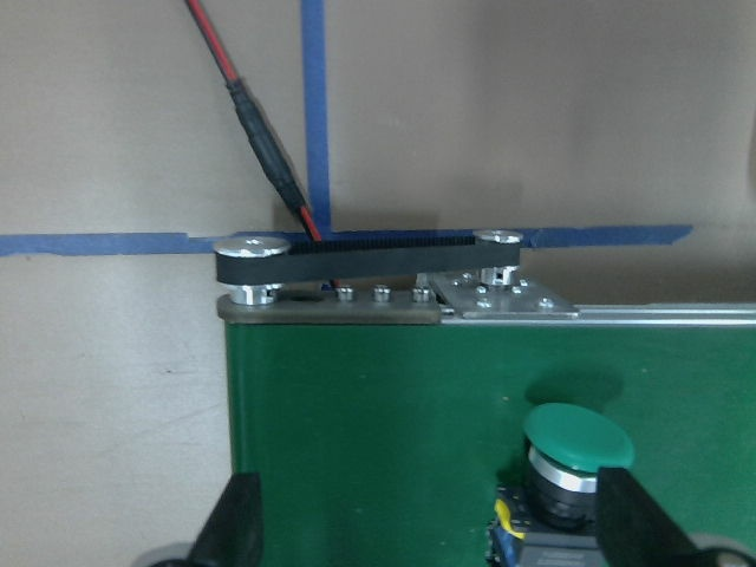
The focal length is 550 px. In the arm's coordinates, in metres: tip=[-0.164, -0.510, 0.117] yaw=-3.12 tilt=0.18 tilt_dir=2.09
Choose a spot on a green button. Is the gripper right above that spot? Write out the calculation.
Green button: at (571, 434)
Where the gripper would land: (399, 393)
Error right in the picture: about 0.063 m
Error up in the picture: about -0.010 m
Picture right, in the arm's axes = (cos(yaw), sin(yaw)) = (cos(-3.12), sin(-3.12)) = (-1.000, -0.022)
Picture up, in the arm's axes = (-sin(yaw), cos(yaw)) = (0.022, -1.000)
Move = error right * picture right + error up * picture up = 0.063 * (-1.000, -0.022) + (-0.010) * (0.022, -1.000) = (-0.063, 0.009) m
New position = tip + move = (-0.164, -0.510) + (-0.063, 0.009) = (-0.227, -0.501) m
Length of the move = sqrt((-0.063)^2 + 0.009^2) = 0.064 m
Lined up (within 0.02 m)? 0.064 >= 0.02, so no
